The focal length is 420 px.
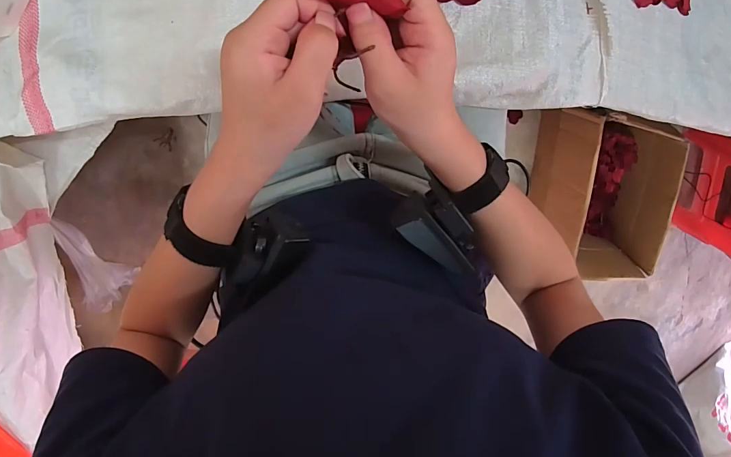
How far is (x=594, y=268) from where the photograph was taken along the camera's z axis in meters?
0.909

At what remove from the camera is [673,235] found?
1.225 meters

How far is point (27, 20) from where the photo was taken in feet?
0.920

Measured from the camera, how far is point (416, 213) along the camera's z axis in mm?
281

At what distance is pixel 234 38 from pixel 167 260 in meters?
0.166

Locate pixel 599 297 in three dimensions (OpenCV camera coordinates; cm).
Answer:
(78.3, 21.0, 121.3)

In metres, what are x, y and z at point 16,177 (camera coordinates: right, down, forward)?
(-0.547, -0.094, 0.491)

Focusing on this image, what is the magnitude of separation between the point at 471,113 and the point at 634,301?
135.0cm

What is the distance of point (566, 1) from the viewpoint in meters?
0.335

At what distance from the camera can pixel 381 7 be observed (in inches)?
7.65

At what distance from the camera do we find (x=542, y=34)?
0.346 m

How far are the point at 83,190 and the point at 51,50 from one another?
0.835 metres

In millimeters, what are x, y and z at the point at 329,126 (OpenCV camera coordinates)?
(-36, -106, 428)

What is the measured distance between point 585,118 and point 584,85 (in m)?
0.471

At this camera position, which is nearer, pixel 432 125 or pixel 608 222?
pixel 432 125

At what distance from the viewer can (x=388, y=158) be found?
0.403m

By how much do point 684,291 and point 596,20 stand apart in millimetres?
1522

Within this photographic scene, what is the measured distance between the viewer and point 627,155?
3.218ft

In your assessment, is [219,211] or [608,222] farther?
[608,222]

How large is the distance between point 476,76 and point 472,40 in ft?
0.115
